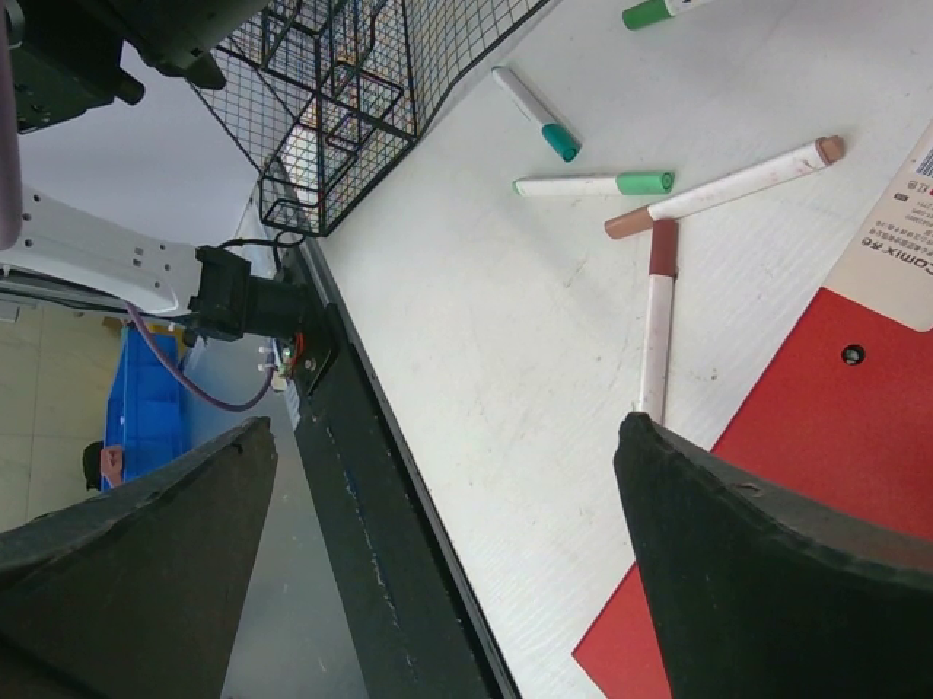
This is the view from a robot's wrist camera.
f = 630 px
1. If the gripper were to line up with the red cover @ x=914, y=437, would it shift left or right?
right
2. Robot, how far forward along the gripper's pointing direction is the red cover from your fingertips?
38 millimetres
